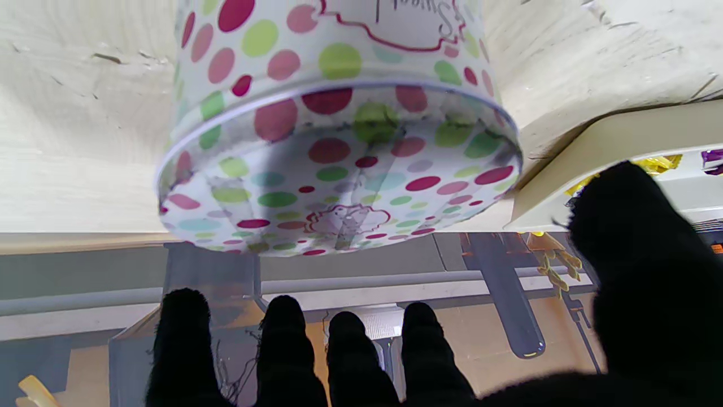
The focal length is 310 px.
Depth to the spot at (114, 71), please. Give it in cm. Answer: 13.7
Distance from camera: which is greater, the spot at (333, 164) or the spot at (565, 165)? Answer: spot at (565, 165)
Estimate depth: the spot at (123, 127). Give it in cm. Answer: 17.9
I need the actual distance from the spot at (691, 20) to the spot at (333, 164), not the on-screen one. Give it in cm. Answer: 18.3
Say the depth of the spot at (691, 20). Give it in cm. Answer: 13.6
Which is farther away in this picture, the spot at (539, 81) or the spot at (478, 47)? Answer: spot at (539, 81)
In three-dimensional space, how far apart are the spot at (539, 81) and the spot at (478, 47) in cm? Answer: 10.0
